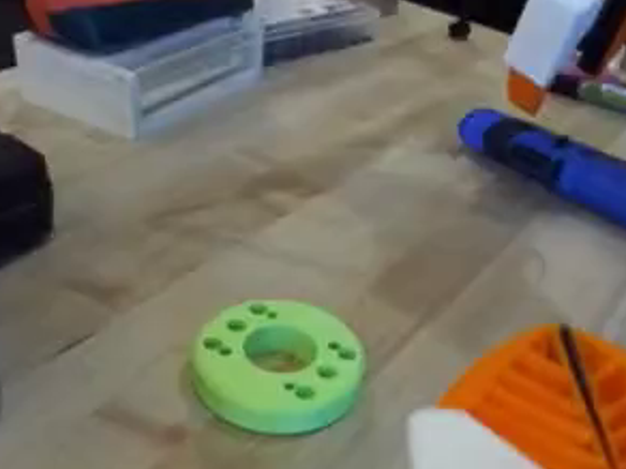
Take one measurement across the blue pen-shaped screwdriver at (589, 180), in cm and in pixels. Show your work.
Physical size ≈ 4.2 cm
Edge pixels: (579, 203), (603, 153)
Apparent size = √((603 - 579)² + (203 - 153)²) = 55 px
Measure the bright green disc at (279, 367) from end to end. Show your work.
Physical size ≈ 8.6 cm
Edge pixels: (191, 367), (363, 367)
Apparent size = 363 - 191 = 172 px
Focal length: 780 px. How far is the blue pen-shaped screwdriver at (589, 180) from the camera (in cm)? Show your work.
Distance from the camera = focal length · physical size / apparent size = 780 · 4.2 / 55 = 59.6 cm
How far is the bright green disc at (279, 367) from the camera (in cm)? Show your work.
Distance from the camera = focal length · physical size / apparent size = 780 · 8.6 / 172 = 39.0 cm
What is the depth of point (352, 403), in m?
0.402
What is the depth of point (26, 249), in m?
0.470
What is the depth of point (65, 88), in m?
0.603
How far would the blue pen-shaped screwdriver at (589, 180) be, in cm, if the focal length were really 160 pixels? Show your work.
Distance from the camera = focal length · physical size / apparent size = 160 · 4.2 / 55 = 12.2 cm
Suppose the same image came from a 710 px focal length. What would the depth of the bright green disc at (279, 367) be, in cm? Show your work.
Distance from the camera = focal length · physical size / apparent size = 710 · 8.6 / 172 = 35.5 cm
